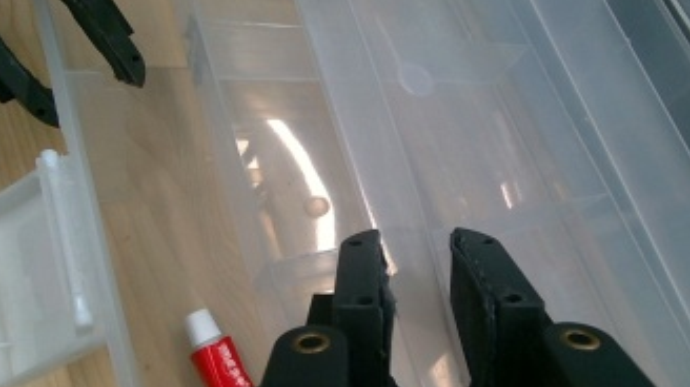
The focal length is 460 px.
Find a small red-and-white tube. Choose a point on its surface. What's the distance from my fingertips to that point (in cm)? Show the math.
Where the fingertips would meet: at (413, 262), depth ≈ 11.2 cm
Small red-and-white tube: at (215, 360), depth ≈ 22.1 cm
Forward = object depth - fingertip depth = 22.1 - 11.2 = 10.9 cm
Right of the fingertips ≈ -8.7 cm
Down from the fingertips ≈ 5.4 cm
Total distance = √(forward² + right² + down²) = √(10.9² + (-8.7)² + 5.4²) = 15.0 cm
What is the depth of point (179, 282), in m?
0.247
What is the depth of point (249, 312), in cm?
25.7
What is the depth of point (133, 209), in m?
0.252
